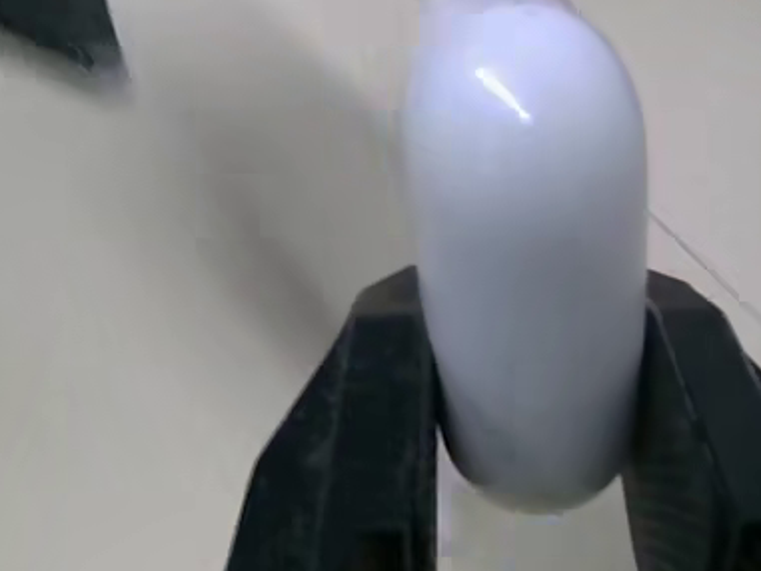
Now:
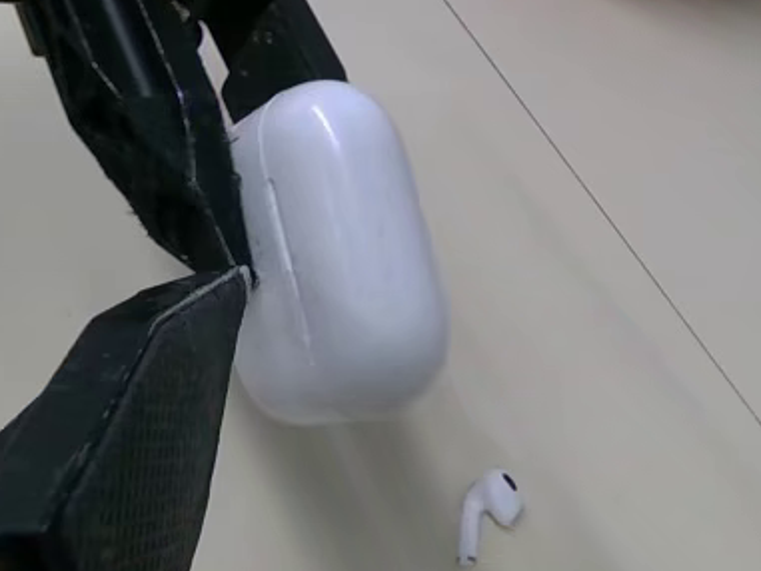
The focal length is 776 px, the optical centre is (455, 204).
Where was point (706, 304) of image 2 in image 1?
[689, 204]
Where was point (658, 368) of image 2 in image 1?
hidden
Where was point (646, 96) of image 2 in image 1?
out of view
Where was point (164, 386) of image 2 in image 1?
on the gripper
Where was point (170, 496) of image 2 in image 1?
on the gripper
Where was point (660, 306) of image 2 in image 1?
hidden
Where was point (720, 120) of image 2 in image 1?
[681, 0]
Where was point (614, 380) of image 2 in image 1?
hidden
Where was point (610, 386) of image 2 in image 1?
hidden
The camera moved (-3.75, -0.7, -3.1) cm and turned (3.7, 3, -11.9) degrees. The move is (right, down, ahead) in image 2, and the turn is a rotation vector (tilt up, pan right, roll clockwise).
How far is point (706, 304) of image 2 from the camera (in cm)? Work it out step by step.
Match in image 1: (689, 204)
Lens distortion: small
Corrected for the turn = (689, 204) rotated by (-3.7, -3, 11.9) degrees = (636, 297)
Parallax in x = 636 - 706 = -70 px
Pixels from centre = 636 - 455 = 181 px
Depth = (focal length * move right - pixels from centre * move ahead) / parallax = (776 * (-3.75) - 181 * (-3.1)) / (-70) = (-2910 - (-561.1)) / (-70) = -2348.9 / (-70) = 33.6 cm
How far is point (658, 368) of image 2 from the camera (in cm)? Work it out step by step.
Match in image 1: hidden, so can't triangulate
Depth ≈ 30.7 cm
